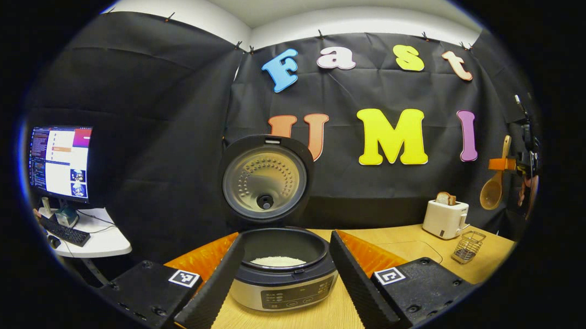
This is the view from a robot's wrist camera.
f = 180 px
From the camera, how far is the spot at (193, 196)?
About 79.4 centimetres.
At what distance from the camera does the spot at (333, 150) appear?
Depth: 79.2 centimetres.
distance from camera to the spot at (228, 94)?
96.6 centimetres, roughly.
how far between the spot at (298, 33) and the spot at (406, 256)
Just about 161.2 centimetres.
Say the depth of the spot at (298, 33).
Its depth is about 95.1 centimetres.
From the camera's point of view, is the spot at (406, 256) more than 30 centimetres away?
yes
